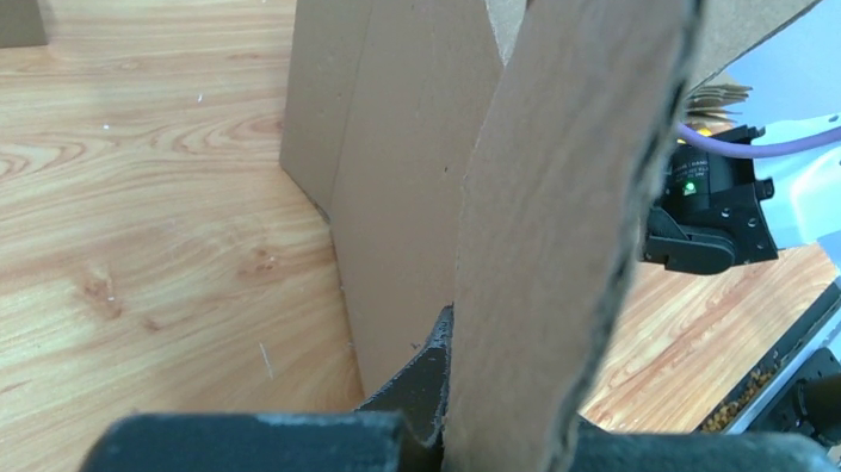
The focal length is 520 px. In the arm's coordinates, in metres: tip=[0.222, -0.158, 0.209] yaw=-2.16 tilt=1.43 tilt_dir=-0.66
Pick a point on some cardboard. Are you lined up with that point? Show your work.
Cardboard: pixel (0, 24)
Spot straight below the gripper: (320, 436)
Offset right in the picture: about -0.229 m
Offset up in the picture: about 0.214 m
Picture right, in the arm's axes = (cos(yaw), sin(yaw)) = (cos(-2.16), sin(-2.16)) = (-0.556, -0.831)
Picture up, in the arm's axes = (-sin(yaw), cos(yaw)) = (0.831, -0.556)
Move = offset right * picture right + offset up * picture up = -0.229 * (-0.556, -0.831) + 0.214 * (0.831, -0.556) = (0.305, 0.071) m
Target = tip + move = (0.222, -0.158) + (0.305, 0.071) = (0.527, -0.087) m
Distance to move = sqrt(0.305^2 + 0.071^2) = 0.313 m
Lined up (within 0.02 m)? 0.313 >= 0.02, so no
